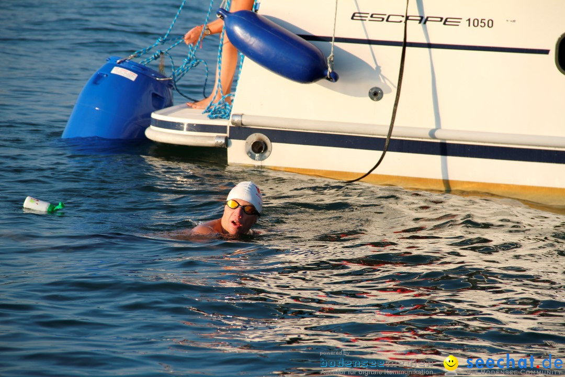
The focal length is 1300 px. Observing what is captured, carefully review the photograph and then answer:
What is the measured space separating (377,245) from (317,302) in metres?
2.27

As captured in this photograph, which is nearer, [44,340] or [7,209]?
[44,340]

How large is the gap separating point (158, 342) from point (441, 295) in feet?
7.76

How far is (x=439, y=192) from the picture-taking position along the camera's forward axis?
13453 mm

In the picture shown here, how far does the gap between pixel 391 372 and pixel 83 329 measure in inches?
74.0

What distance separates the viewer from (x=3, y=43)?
92.9 ft

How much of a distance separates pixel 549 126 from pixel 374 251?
3127 millimetres

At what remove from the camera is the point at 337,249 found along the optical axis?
10.7 metres

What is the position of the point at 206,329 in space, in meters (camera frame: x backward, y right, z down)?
(-7.85, -0.46, 0.85)

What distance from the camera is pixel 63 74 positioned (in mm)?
24781

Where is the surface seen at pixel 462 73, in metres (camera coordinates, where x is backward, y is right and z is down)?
(-12.90, 1.79, -1.14)

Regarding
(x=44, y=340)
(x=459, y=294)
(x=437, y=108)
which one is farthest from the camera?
(x=437, y=108)

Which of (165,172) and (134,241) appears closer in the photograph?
(134,241)

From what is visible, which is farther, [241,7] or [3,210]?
[241,7]

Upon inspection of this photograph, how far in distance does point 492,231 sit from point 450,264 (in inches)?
63.7

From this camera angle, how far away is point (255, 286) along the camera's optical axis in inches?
358

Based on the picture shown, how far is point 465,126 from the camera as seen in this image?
13039 mm

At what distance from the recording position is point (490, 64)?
42.0 feet

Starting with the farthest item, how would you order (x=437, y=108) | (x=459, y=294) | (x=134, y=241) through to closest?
(x=437, y=108) → (x=134, y=241) → (x=459, y=294)

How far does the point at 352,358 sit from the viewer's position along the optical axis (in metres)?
7.28

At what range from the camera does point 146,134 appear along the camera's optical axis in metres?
15.3

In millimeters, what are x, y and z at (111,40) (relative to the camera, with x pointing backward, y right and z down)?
(-30516, -4023, -3493)

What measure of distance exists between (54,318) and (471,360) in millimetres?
2522
